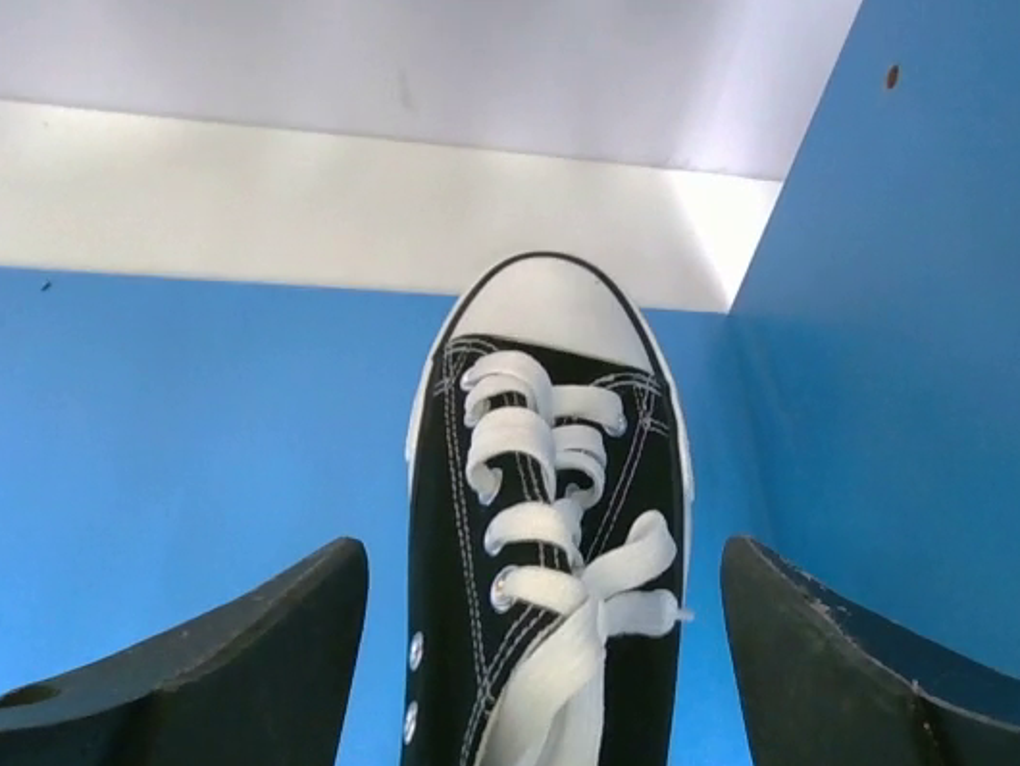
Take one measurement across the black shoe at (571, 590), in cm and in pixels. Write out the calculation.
True size ≈ 6.7 cm
Edges: (411, 578), (678, 599)
Apparent size = √((678 - 411)² + (599 - 578)²) = 268 px
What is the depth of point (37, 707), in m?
0.071
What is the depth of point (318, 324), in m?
0.283
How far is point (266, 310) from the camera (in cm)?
28.3
